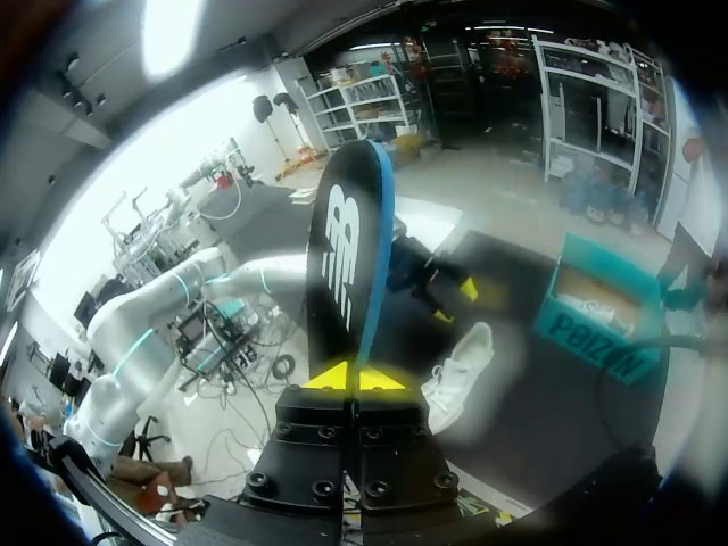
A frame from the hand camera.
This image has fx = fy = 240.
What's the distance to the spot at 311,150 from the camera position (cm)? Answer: It's about 470cm away.
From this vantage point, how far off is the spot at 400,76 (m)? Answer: The spot at 400,76 sits about 2.45m away.
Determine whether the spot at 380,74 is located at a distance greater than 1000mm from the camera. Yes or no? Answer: yes
